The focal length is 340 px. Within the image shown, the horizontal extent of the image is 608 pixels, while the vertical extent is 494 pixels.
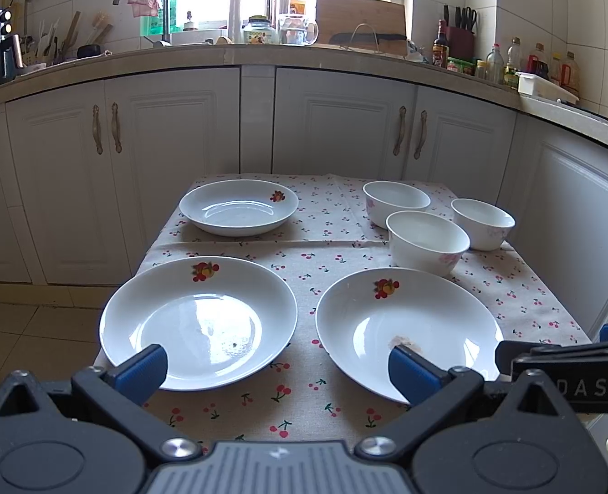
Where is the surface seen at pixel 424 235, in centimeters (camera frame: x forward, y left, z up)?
(45.6, -16.9, 1.8)

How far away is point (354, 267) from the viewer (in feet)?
1.392

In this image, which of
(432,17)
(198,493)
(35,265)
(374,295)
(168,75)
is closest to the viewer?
(198,493)

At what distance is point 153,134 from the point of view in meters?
0.817

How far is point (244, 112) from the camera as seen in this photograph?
823mm

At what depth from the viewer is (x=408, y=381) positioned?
0.113 metres

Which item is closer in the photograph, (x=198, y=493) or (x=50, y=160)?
(x=198, y=493)

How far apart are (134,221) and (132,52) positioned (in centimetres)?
50.2

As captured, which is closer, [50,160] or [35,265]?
[50,160]

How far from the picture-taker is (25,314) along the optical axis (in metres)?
0.975

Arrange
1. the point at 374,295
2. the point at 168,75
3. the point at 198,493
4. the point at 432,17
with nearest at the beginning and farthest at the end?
the point at 198,493
the point at 374,295
the point at 168,75
the point at 432,17

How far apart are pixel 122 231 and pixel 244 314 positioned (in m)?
0.802

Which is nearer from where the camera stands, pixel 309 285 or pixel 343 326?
pixel 343 326

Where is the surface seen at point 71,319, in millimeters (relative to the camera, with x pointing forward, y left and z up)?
(1005, 843, -257)

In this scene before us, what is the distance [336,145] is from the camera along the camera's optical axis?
35.41 inches

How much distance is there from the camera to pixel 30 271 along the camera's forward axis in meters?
0.958

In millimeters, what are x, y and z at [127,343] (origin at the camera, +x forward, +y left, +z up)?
(264, 156, -85)

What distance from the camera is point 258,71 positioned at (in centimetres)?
77.1

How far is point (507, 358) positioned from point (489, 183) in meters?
1.023

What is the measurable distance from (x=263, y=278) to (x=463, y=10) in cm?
144.6

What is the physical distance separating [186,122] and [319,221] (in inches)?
20.57

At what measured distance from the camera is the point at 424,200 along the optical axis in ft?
1.732

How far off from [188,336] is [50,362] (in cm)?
94.2
